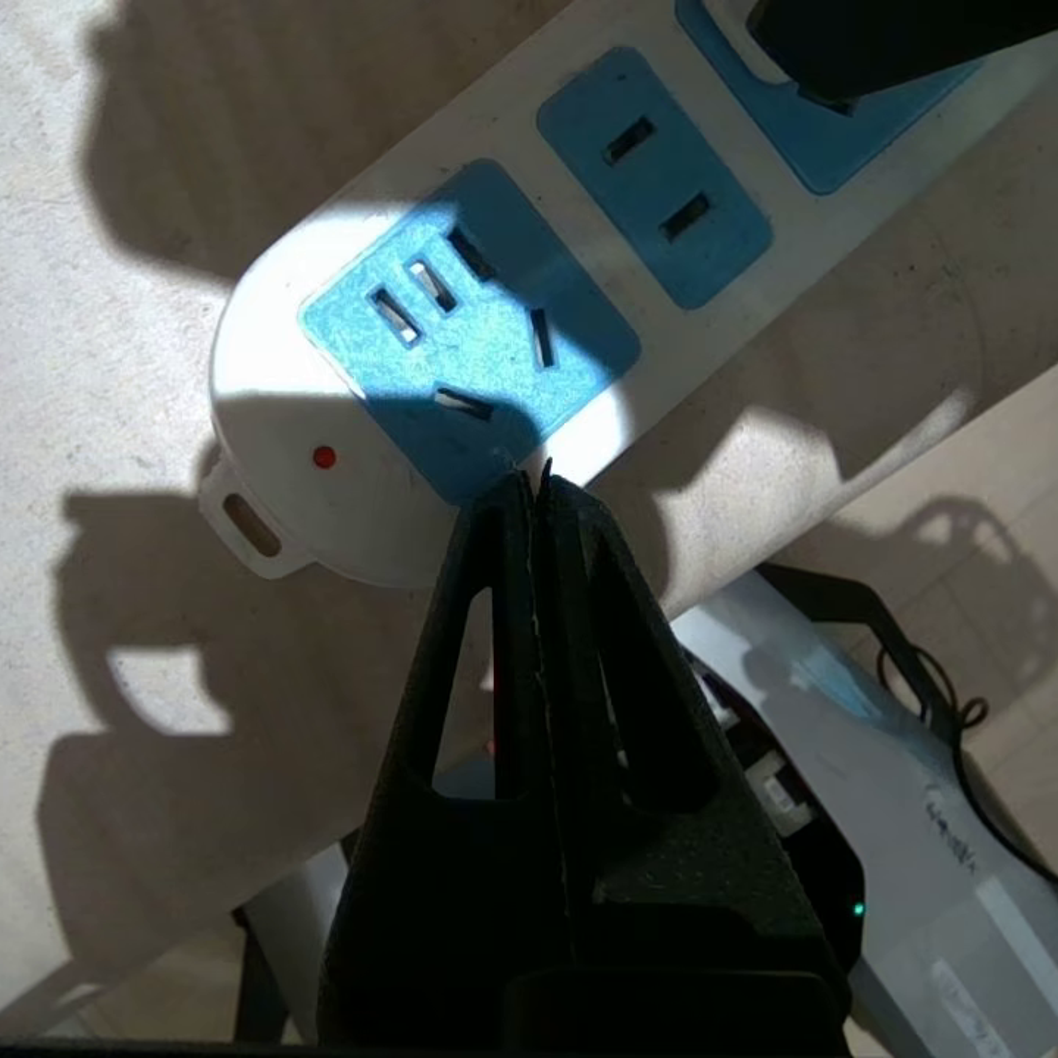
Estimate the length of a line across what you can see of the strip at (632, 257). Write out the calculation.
Real span ~ 5.7 cm
Edge pixels: (484, 75), (722, 368)
Apparent span = sqrt((722 - 484)**2 + (368 - 75)**2) = 377 px
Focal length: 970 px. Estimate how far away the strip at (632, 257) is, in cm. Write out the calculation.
Depth = focal length * real span / apparent span = 970 * 5.7 / 377 = 14.7 cm
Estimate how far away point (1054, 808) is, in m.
0.994
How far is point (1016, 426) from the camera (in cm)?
93.6
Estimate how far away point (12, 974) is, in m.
0.165
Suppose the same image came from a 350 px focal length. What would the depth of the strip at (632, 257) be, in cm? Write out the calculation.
Depth = focal length * real span / apparent span = 350 * 5.7 / 377 = 5.3 cm
